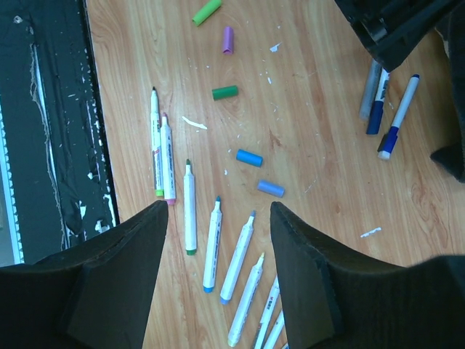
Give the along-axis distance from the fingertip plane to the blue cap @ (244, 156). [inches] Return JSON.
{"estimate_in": 5.9}
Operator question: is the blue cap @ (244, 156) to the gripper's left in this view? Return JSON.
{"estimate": false}
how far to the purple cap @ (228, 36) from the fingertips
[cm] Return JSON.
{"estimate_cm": 26.9}
